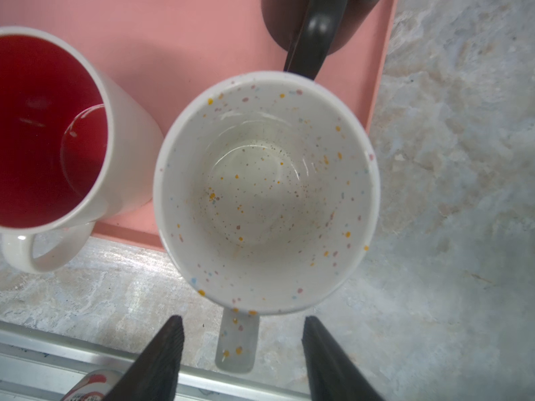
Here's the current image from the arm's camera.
The speckled mug at (x=268, y=181) sits 4.2 inches from the gripper's fingertips.
